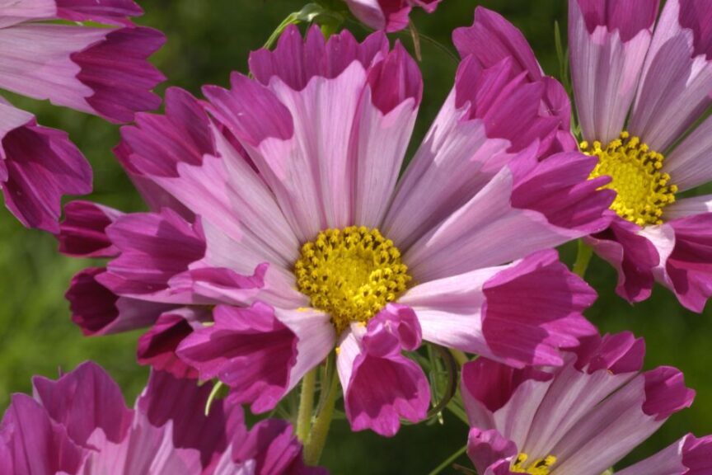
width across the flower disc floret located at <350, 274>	16mm.
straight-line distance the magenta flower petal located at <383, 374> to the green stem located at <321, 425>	16mm.
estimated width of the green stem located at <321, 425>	2mm.
